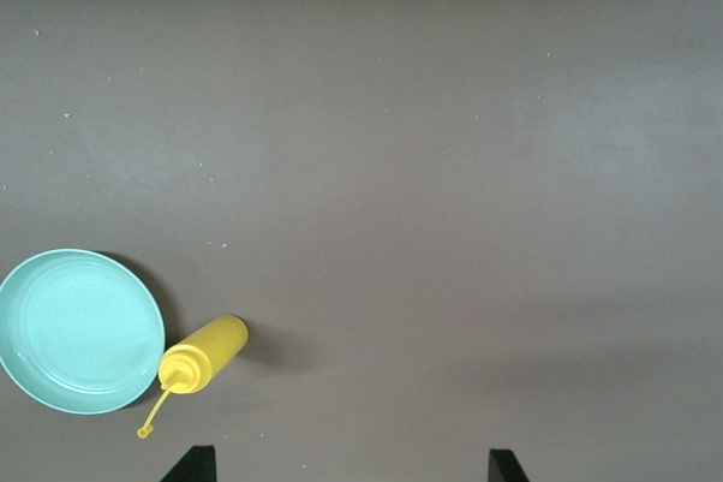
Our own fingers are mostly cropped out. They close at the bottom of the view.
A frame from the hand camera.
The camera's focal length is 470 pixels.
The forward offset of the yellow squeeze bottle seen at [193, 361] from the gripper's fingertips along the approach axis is 9.9 inches.
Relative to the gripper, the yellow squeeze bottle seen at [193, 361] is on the left.
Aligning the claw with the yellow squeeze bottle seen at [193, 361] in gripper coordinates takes 6.3 inches to the left and 1.3 inches down.
